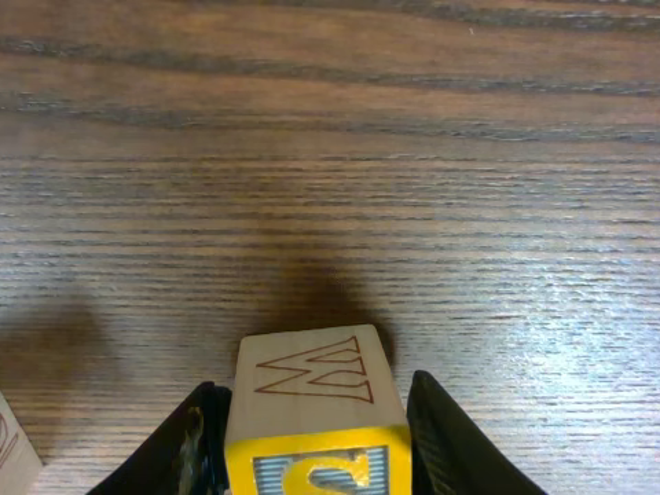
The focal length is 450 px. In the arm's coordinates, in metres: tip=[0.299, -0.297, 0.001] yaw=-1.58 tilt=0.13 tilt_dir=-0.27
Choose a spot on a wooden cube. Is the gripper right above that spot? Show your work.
Wooden cube: pixel (316, 431)
Where the gripper would land: (298, 405)
Offset right in the image ≈ 0.002 m
Offset up in the image ≈ 0.011 m (measured in the arm's xy plane; from this camera angle, the point appears below the landing spot)
Image right, in the arm's axes = (cos(yaw), sin(yaw)) = (cos(-1.58), sin(-1.58)) = (-0.009, -1.000)
Image up, in the arm's axes = (-sin(yaw), cos(yaw)) = (1.000, -0.009)
Move = offset right · image right + offset up · image up = 0.002 · (-0.009, -1.000) + 0.011 · (1.000, -0.009) = (0.011, -0.002) m
New position = tip + move = (0.299, -0.297) + (0.011, -0.002) = (0.310, -0.299) m
Length of the move = √(0.011² + (-0.002)²) = 0.011 m
Lined up (within 0.02 m)? 0.011 < 0.02, so yes
